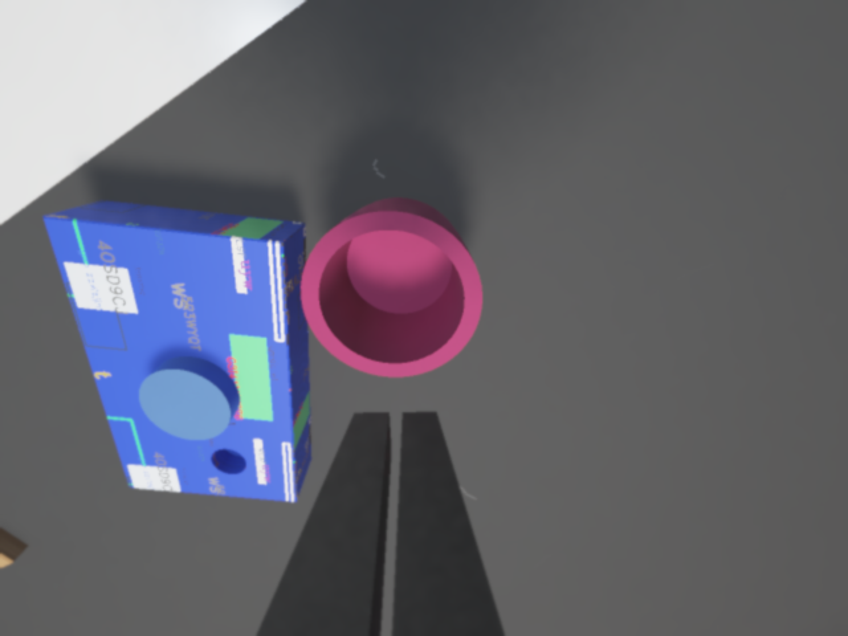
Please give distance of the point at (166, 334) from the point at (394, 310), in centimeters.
7 cm
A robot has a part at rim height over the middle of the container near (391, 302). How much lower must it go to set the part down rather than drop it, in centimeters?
3 cm
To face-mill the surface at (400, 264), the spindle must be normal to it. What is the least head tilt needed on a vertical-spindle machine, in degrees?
0°
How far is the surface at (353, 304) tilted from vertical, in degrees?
6°
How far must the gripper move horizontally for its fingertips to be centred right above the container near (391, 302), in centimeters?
1 cm
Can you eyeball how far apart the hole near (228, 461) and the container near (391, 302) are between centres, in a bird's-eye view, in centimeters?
10 cm
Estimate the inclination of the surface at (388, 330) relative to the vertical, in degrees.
5°
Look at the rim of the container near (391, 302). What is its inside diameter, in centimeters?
4 cm
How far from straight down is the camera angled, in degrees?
27°
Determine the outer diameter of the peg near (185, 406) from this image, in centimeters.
3 cm
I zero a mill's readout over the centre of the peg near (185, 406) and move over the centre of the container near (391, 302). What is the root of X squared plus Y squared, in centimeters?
8 cm
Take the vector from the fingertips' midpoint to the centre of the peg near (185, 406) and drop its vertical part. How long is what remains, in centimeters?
8 cm
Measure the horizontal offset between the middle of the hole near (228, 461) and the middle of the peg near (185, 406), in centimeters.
3 cm
